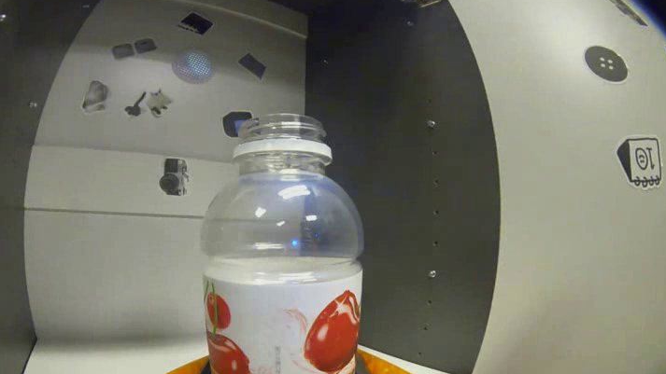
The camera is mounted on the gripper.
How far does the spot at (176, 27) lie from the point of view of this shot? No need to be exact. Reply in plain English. It's about 13 inches away.
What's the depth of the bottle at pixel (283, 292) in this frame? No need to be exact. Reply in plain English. Looks like 3 inches.
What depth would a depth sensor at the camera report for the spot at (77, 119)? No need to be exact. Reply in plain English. Around 9 inches.
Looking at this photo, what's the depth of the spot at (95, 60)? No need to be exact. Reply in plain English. It's roughly 10 inches from the lens.
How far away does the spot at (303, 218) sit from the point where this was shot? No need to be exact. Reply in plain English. Approximately 4 inches.
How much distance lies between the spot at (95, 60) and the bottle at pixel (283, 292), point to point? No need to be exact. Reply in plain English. About 15 inches.
